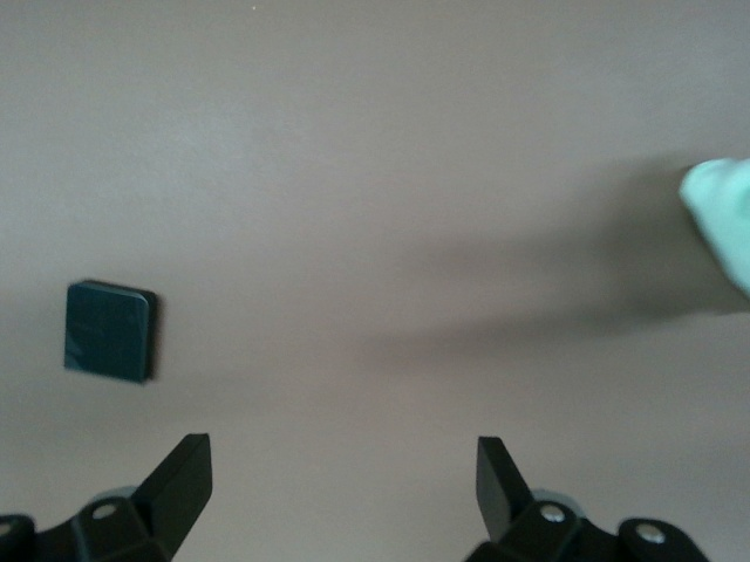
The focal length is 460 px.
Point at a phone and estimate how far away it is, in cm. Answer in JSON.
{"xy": [108, 330], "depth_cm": 38.9}
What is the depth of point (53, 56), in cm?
36.5
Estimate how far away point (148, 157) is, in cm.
37.5
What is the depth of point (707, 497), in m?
0.400
